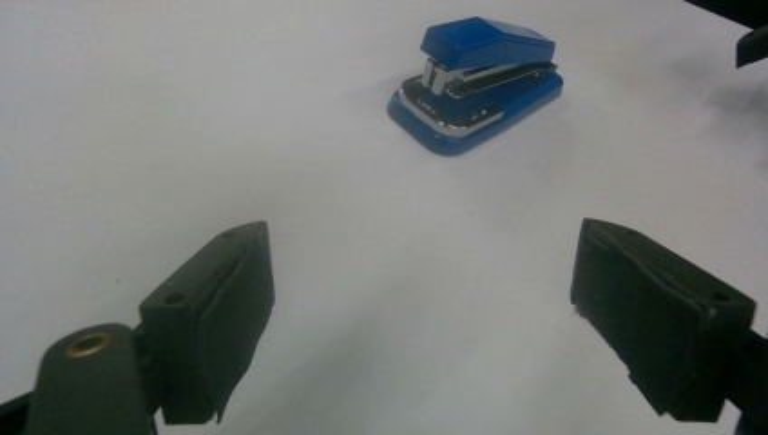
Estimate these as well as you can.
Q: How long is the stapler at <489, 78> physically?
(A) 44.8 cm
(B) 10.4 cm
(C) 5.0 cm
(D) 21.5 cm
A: B
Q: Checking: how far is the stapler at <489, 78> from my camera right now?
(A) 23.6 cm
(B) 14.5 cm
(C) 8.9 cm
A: A
